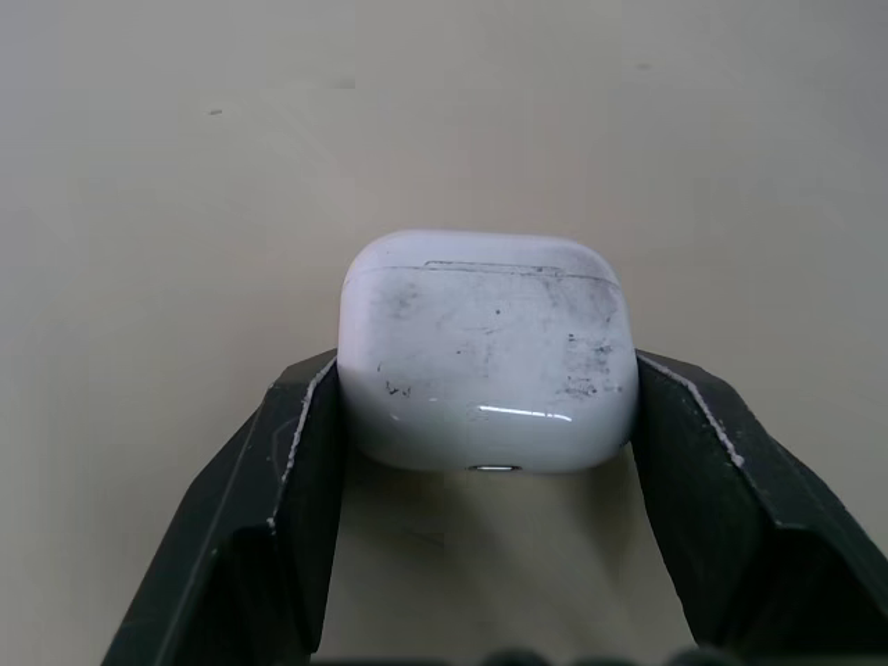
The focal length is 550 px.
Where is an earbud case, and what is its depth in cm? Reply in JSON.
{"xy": [487, 354], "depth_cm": 8.3}
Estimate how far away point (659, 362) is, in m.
0.085
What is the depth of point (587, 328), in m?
0.088
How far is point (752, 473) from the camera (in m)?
0.062
